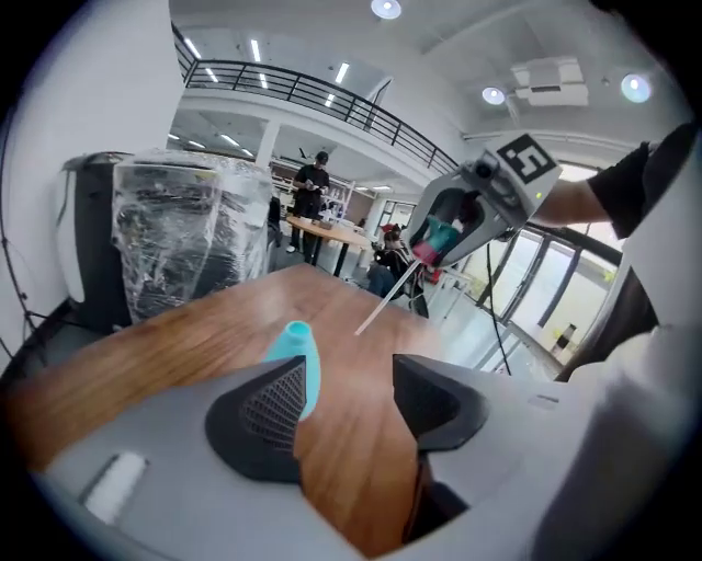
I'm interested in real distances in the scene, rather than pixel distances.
[INFO] Euclidean pixel (454, 174)–pixel (278, 275): 0.515m
[INFO] measured distance pixel (333, 128) to pixel (328, 322): 3.825m
[INFO] straight-line distance pixel (344, 350) to pixel (421, 393): 0.284m
[INFO] further back: pixel (454, 174) or pixel (333, 128): pixel (333, 128)
[INFO] pixel (328, 322) range from camera: 0.390m
[INFO] distance from camera to pixel (443, 140): 3.411m
[INFO] depth at pixel (278, 275): 0.512m
